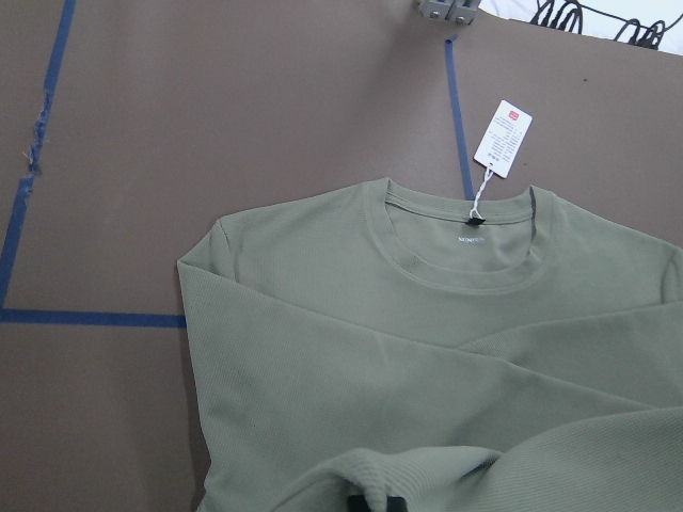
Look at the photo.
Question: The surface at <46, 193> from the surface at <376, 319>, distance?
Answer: 29.0 centimeters.

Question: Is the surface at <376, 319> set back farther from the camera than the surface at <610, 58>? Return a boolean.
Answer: False

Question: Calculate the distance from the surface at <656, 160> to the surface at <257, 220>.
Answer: 48.0 centimeters.

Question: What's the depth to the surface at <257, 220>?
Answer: 43.7 centimeters.

